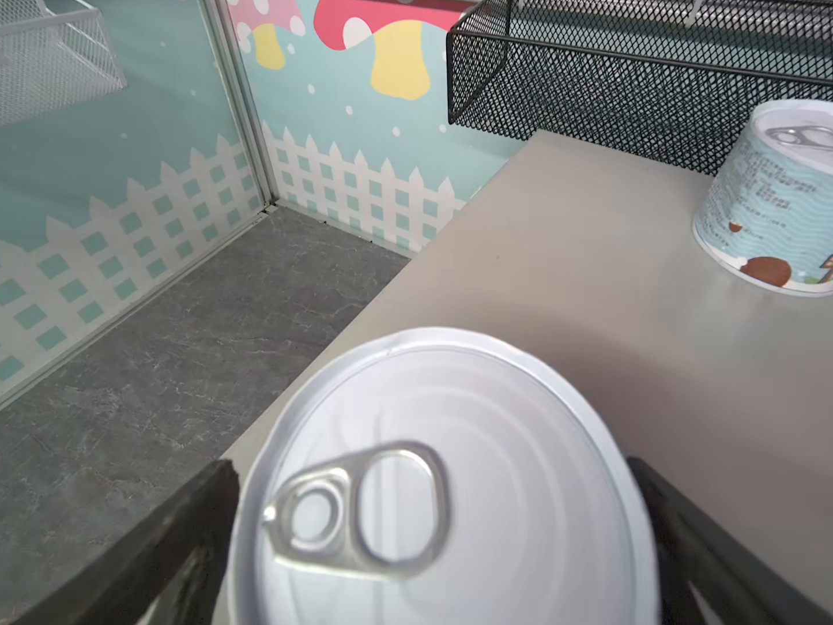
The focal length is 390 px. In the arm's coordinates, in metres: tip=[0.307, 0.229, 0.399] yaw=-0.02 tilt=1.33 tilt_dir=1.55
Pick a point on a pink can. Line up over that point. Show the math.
Pink can: pixel (440, 474)
Spot straight below the gripper: (422, 486)
Error right in the picture ≈ 0.003 m
Error up in the picture ≈ -0.006 m, ignoring height (the point only appears above the landing spot because of the viewpoint)
Picture right, in the arm's axes = (cos(yaw), sin(yaw)) = (cos(-0.02), sin(-0.02)) = (1.000, -0.020)
Picture up, in the arm's axes = (-sin(yaw), cos(yaw)) = (0.020, 1.000)
Move = error right * picture right + error up * picture up = 0.003 * (1.000, -0.020) + (-0.006) * (0.020, 1.000) = (0.003, -0.006) m
Goal = tip + move = (0.307, 0.229) + (0.003, -0.006) = (0.310, 0.223) m
Length of the move = sqrt(0.003^2 + (-0.006)^2) = 0.007 m
Lined up to begin with (within 0.02 m)? 0.007 < 0.02, so yes
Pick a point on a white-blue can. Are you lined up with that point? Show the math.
White-blue can: pixel (817, 198)
Spot straight below the gripper: (422, 486)
Error right in the picture ≈ 0.169 m
Error up in the picture ≈ 0.103 m
Picture right, in the arm's axes = (cos(yaw), sin(yaw)) = (cos(-0.02), sin(-0.02)) = (1.000, -0.020)
Picture up, in the arm's axes = (-sin(yaw), cos(yaw)) = (0.020, 1.000)
Move = error right * picture right + error up * picture up = 0.169 * (1.000, -0.020) + 0.103 * (0.020, 1.000) = (0.171, 0.100) m
Goal = tip + move = (0.307, 0.229) + (0.171, 0.100) = (0.478, 0.329) m
Length of the move = sqrt(0.171^2 + 0.100^2) = 0.198 m
Lined up (within 0.02 m)? 0.198 >= 0.02, so no
